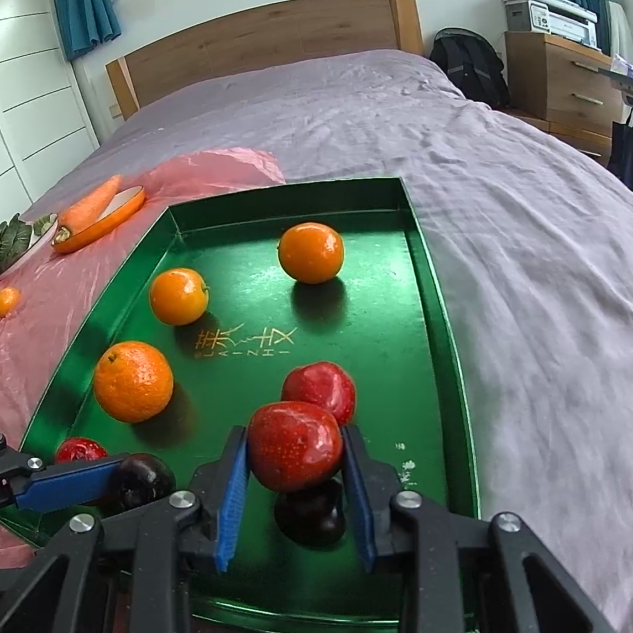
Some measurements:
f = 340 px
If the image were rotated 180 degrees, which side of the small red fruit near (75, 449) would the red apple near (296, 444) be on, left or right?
left
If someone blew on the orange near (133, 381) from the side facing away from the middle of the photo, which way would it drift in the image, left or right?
right
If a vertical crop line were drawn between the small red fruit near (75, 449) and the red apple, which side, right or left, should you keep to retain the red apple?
right
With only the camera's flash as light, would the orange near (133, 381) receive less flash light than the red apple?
yes
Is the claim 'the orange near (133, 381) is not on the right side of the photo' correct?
yes
